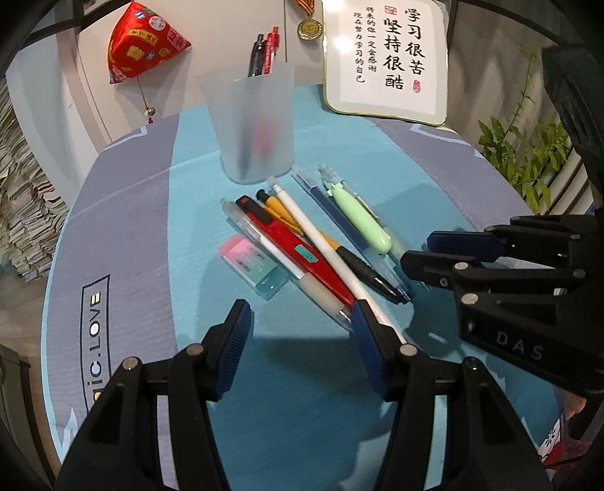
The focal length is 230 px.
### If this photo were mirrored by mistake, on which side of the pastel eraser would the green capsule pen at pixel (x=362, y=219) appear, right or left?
Left

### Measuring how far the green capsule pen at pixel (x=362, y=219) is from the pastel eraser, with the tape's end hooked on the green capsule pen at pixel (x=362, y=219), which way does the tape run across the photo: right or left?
Left

